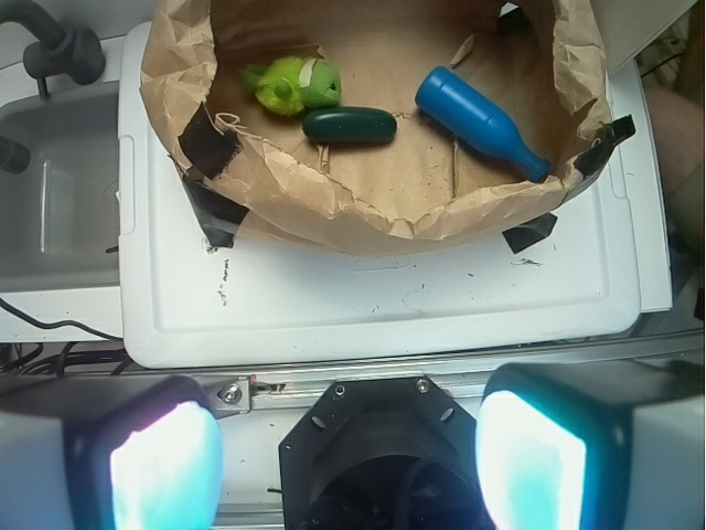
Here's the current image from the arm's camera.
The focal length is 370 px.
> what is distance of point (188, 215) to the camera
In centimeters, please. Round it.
29
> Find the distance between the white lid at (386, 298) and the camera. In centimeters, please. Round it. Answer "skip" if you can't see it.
28
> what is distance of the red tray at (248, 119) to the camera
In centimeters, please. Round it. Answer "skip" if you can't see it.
skip
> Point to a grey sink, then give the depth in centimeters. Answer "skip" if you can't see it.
(61, 210), 32 centimeters
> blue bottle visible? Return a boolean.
True
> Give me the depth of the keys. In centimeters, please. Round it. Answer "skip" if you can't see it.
skip
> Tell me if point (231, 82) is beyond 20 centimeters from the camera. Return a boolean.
True
